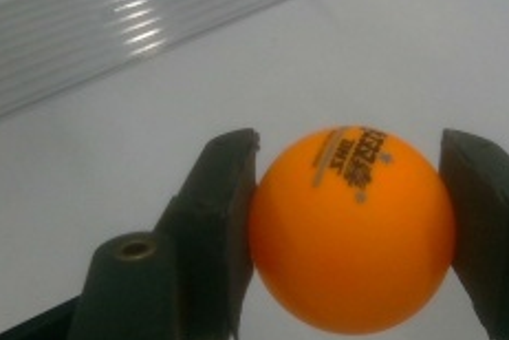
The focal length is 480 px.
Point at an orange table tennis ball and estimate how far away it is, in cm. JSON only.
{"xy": [349, 221], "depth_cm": 7.0}
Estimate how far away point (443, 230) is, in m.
0.078
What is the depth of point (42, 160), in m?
0.219
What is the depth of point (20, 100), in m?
0.239
